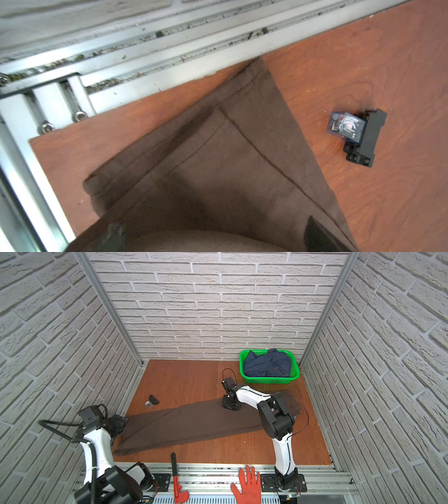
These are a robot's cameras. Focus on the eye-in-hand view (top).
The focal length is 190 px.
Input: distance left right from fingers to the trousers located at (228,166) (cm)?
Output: Right 1.2cm
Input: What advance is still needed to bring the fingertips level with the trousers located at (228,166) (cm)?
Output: 9.8cm
